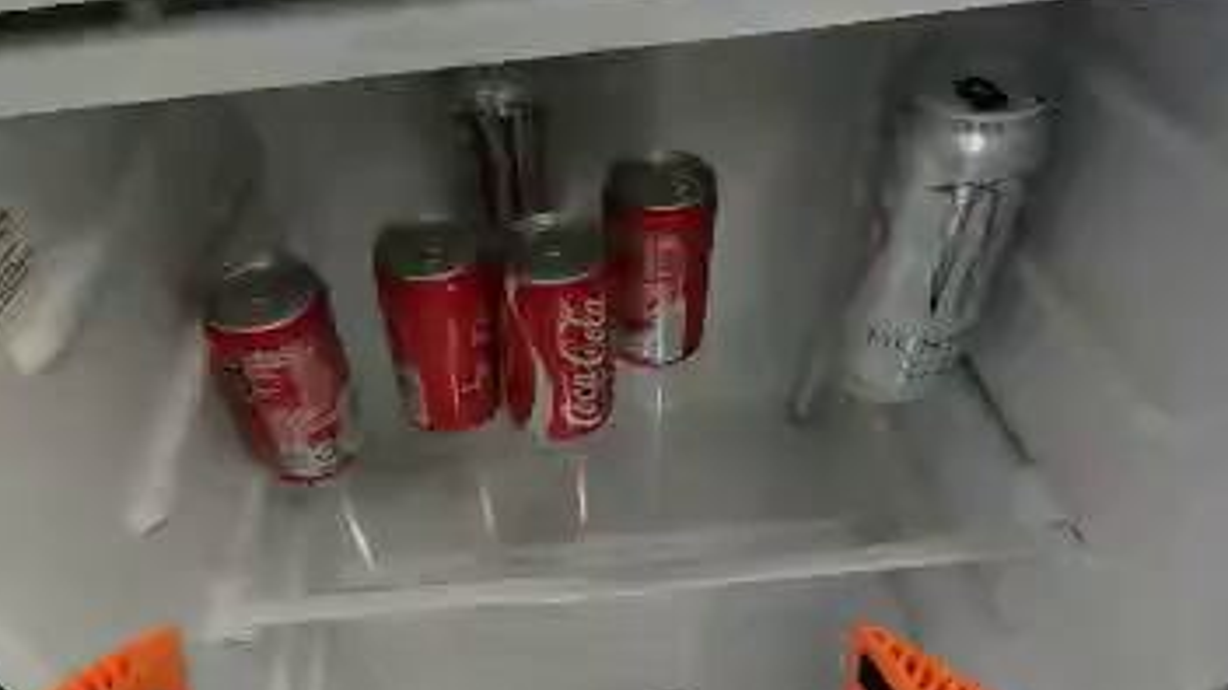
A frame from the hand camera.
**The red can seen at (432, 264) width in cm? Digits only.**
5.2

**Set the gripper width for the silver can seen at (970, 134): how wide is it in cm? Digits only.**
5.6

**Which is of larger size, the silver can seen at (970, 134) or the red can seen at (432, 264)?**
silver can

